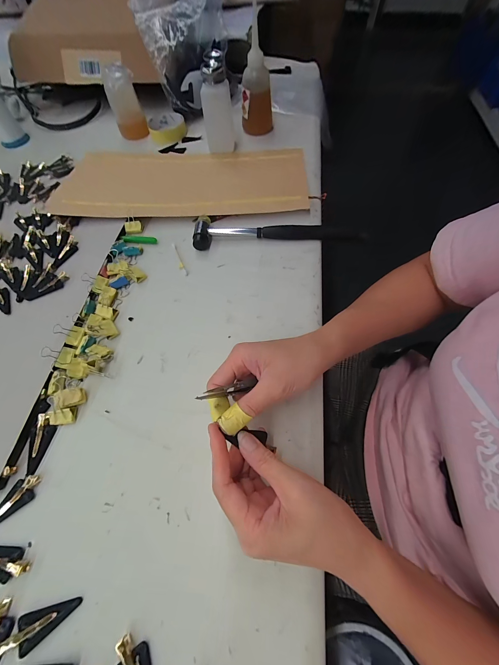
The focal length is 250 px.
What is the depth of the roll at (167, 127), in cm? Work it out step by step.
Edges: (149, 134), (185, 123)
True size parallel to the image plane ≈ 8.4 cm
Size in pixels = √((185 − 149)² + (134 − 123)²) = 38 px
Distance from the camera = focal length × true size ÷ size in pixels = 250 × 8.4 ÷ 38 = 55.3 cm
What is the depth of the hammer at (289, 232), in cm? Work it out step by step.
Edges: (192, 235), (366, 235)
True size parallel to the image plane ≈ 27.3 cm
Size in pixels = 366 − 192 = 174 px
Distance from the camera = focal length × true size ÷ size in pixels = 250 × 27.3 ÷ 174 = 39.2 cm
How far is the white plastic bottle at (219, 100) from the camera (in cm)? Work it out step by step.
Edges: (210, 49), (223, 153)
True size parallel to the image plane ≈ 20.2 cm
Size in pixels = √((223 − 210)² + (153 − 49)²) = 105 px
Distance from the camera = focal length × true size ÷ size in pixels = 250 × 20.2 ÷ 105 = 48.1 cm
